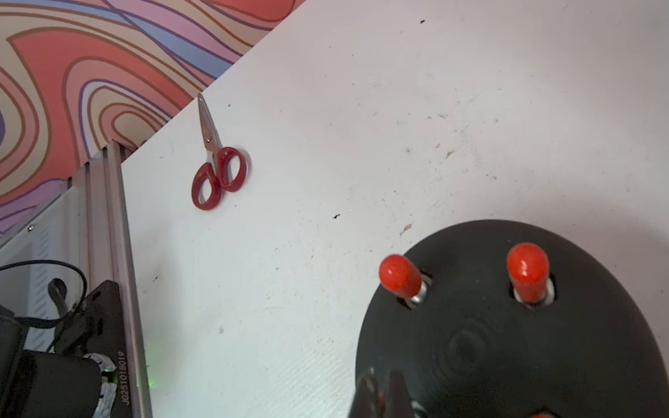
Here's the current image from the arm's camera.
Prompt: How much further from the lens than the point at <50, 367> is the point at <13, 117>?
Response: 181mm

Prompt: Where along the depth axis is the point at <34, 61>, counting from the camera?
Response: 464mm

Prompt: how far is the point at <117, 230> from the point at <645, 273> in real life
Response: 480mm

Prompt: Compare the depth of the point at <117, 230> and the point at <645, 273>. Which is farther?
Response: the point at <117, 230>

Prompt: At what distance from the camera does the point at <385, 97> appear?
Response: 344mm

Prompt: How far from the camera would you say the point at <134, 177> is?
Response: 494mm

